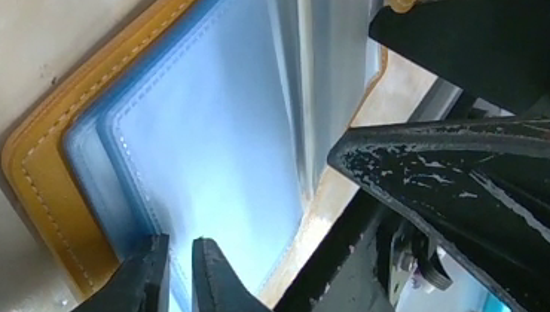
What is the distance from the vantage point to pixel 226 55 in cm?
14.7

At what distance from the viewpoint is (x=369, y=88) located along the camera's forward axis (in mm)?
251

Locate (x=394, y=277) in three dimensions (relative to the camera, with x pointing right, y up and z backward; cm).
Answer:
(6.4, -6.7, -36.7)

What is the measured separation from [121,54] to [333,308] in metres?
0.219

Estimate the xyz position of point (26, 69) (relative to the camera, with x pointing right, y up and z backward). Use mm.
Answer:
(-43, 15, -106)

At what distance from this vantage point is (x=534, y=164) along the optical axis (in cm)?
16.6

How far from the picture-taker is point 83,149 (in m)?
0.116

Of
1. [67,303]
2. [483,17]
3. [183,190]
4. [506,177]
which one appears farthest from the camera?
[483,17]

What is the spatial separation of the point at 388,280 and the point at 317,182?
0.499ft

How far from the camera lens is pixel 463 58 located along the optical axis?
230 mm

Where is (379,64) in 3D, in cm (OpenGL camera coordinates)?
(3.8, 3.5, -25.4)

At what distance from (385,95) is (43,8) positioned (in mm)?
198

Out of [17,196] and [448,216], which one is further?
[448,216]

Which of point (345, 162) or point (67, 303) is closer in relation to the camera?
point (67, 303)

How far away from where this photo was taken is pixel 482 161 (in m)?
0.169

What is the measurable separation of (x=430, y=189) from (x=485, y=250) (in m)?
0.024

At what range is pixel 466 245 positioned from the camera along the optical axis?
18.6cm

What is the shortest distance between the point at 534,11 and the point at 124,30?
142mm

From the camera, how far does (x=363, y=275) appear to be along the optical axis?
13.25 inches

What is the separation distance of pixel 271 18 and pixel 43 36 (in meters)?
0.066

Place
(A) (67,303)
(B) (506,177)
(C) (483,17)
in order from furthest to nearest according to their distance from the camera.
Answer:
(C) (483,17) → (B) (506,177) → (A) (67,303)

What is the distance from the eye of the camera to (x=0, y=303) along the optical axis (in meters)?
0.117

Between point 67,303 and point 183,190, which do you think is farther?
point 183,190
